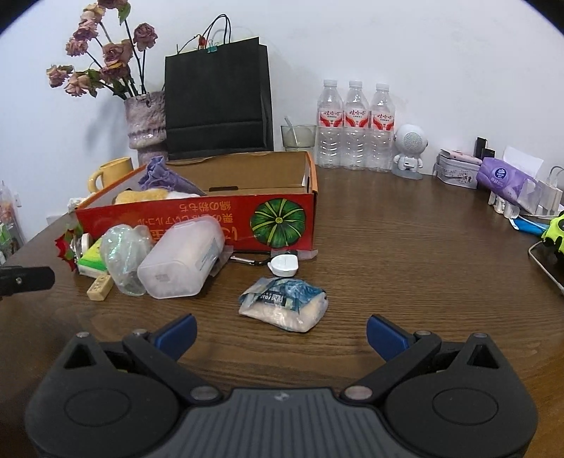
Locate a white cap and estimate the distance from the camera (cm).
(284, 265), 25.9 centimeters
